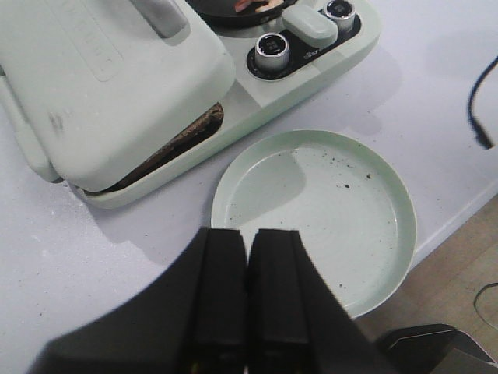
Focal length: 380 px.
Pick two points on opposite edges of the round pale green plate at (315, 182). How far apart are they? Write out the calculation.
Actual size ≈ 18.2 cm
Opposite edges: (240, 155), (409, 264)
Apparent size = √((409 − 240)² + (264 − 155)²) = 201 px
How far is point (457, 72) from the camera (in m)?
0.440
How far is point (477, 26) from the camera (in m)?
0.468
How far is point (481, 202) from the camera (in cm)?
37.3
